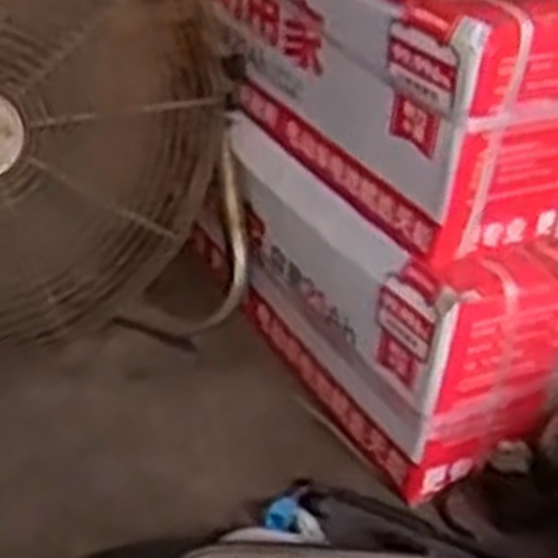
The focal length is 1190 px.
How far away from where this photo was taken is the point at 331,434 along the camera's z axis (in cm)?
108.6

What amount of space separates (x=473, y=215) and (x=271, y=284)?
0.890 feet

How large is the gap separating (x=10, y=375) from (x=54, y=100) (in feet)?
1.019

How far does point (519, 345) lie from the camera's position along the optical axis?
38.49 inches

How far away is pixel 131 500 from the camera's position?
3.273 feet

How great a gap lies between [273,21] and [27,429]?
42.0 cm

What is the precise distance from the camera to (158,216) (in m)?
1.061

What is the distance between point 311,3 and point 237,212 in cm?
21.6

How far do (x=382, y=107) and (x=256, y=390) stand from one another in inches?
11.88

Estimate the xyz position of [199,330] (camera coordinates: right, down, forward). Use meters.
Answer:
(-0.079, 0.050, 1.181)

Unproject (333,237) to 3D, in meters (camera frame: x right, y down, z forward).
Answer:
(0.047, -0.037, 1.041)

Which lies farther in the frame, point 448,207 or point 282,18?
point 282,18

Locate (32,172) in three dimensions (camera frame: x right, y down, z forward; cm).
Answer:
(-19.5, -8.4, 93.9)

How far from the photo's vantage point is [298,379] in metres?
1.144

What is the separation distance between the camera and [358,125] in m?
1.006

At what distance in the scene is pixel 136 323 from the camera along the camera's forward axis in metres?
1.171

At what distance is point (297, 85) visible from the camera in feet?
3.512

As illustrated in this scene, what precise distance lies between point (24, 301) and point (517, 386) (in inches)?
16.29

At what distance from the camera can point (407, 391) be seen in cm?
98.5
